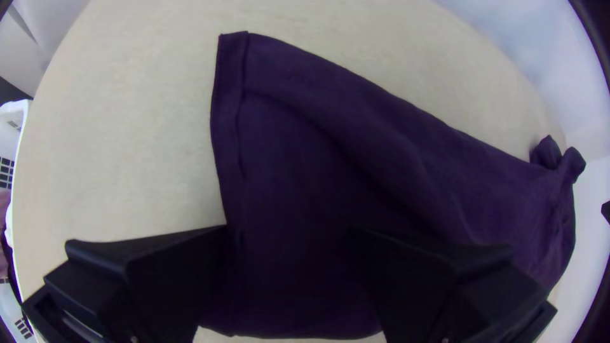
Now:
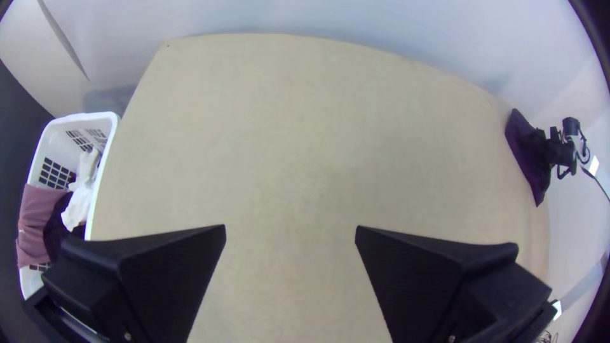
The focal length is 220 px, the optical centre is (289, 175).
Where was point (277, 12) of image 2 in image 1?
out of view
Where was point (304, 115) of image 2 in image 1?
hidden
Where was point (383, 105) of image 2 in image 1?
[469, 89]
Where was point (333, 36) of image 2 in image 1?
out of view
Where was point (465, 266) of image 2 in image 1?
on the gripper
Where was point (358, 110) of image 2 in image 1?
[435, 91]
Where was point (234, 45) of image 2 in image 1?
out of view
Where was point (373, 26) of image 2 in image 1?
out of view
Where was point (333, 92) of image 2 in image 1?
[386, 41]
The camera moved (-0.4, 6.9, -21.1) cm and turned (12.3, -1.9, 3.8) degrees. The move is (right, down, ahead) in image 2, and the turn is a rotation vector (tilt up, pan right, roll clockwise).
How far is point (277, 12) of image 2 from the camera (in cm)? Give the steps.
Same point in image 1: out of view, so can't triangulate
Estimated depth ~ 37.2 cm
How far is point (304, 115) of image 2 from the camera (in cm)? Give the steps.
Same point in image 1: hidden, so can't triangulate
Estimated depth ~ 34.3 cm
